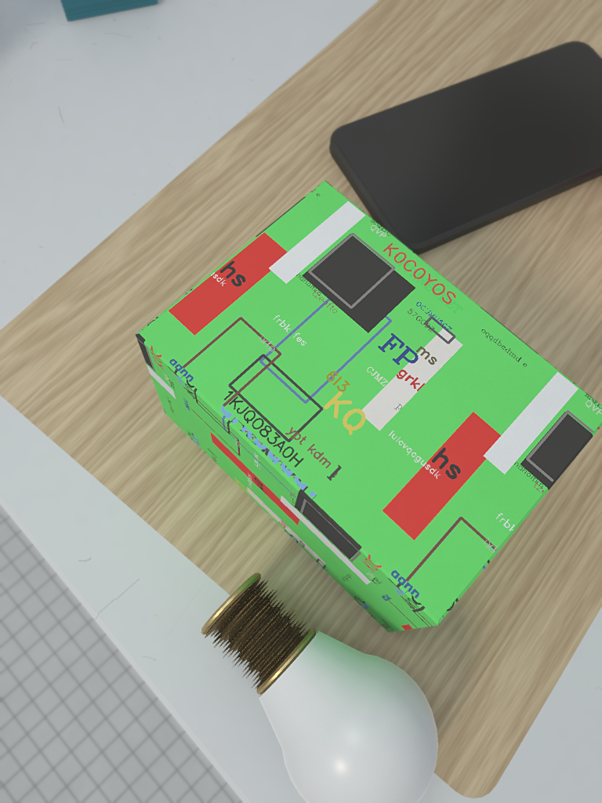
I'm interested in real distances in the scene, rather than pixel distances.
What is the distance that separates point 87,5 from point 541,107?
0.725 ft

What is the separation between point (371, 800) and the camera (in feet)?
0.553

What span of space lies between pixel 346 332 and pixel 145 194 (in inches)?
5.57

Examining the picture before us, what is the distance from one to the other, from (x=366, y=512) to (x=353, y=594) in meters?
0.062

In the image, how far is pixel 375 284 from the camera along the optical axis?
195 mm

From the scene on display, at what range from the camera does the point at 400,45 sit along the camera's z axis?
32.4 centimetres

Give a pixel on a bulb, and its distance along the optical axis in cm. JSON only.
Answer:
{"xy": [331, 705], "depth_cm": 17.7}

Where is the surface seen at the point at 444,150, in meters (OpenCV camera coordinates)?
(0.065, -0.112, 0.291)

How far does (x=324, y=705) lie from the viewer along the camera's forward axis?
0.177 metres

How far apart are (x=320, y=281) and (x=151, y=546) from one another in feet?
0.362

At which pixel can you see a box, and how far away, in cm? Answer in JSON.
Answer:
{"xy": [367, 406], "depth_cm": 18.1}

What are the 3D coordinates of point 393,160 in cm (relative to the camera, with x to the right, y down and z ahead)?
(4.1, -10.7, 28.7)

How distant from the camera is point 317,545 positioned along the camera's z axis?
0.206 metres

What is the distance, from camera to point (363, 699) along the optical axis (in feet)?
0.578

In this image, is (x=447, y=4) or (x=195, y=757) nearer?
(x=447, y=4)

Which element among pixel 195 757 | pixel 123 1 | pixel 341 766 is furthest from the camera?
pixel 195 757

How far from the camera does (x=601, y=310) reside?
0.276 meters

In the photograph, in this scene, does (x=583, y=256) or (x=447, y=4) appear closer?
(x=583, y=256)

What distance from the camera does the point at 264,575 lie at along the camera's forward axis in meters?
0.227
